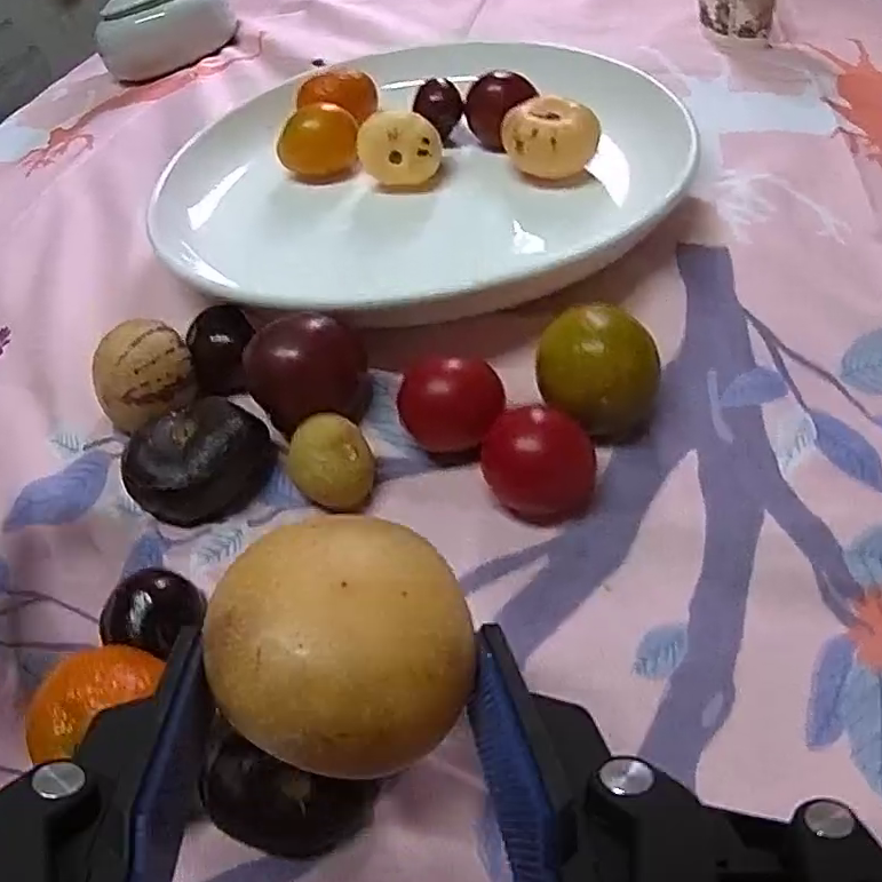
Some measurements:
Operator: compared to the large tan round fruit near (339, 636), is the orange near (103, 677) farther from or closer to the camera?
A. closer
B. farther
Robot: B.
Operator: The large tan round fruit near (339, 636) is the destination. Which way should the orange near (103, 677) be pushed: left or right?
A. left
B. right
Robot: B.
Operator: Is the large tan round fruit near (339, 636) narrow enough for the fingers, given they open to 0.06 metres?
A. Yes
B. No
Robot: A.
